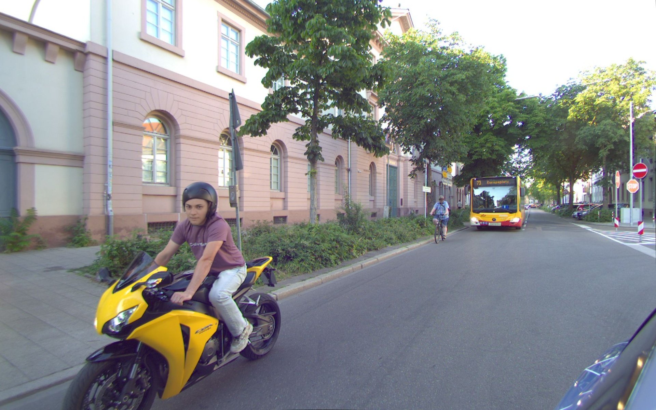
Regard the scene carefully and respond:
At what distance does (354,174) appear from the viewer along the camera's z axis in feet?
74.3

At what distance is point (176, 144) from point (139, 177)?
6.27ft

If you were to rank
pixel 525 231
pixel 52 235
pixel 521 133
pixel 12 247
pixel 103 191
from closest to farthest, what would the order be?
pixel 12 247
pixel 52 235
pixel 103 191
pixel 525 231
pixel 521 133

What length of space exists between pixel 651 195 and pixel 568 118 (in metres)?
13.9

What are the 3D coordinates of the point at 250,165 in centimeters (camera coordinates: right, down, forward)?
(-319, -151, 1484)

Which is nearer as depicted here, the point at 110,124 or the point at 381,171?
the point at 110,124

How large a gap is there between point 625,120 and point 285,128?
1038 inches

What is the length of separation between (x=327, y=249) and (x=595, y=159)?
106 feet

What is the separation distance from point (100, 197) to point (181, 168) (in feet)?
9.15

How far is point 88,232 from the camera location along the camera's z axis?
30.7ft

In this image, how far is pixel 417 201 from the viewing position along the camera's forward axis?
34.8 meters

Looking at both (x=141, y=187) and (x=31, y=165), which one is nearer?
(x=31, y=165)

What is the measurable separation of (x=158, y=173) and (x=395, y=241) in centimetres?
863

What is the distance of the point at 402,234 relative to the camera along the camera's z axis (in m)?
12.9

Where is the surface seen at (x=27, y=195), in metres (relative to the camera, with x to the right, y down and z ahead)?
(-7.54, -0.12, 8.63)

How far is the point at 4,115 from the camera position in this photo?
331 inches

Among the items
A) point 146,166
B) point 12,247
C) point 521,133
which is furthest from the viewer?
point 521,133

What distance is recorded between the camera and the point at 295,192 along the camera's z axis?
17614mm

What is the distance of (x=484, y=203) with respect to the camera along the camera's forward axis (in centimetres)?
2068

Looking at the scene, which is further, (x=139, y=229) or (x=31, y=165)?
(x=139, y=229)

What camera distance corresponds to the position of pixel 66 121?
367 inches

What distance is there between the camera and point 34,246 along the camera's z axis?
8.69m

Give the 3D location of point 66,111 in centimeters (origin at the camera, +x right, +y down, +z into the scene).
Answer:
(-706, -235, 932)
